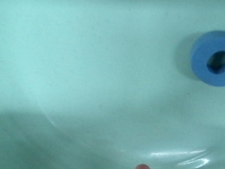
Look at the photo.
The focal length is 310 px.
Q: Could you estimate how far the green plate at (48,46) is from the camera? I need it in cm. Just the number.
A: 14.9
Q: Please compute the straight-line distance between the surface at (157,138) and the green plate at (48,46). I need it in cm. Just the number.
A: 7.4
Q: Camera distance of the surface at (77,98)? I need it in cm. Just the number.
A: 16.2
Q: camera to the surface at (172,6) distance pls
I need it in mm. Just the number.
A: 127
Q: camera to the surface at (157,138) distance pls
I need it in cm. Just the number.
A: 16.5
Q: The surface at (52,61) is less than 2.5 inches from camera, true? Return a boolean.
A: False
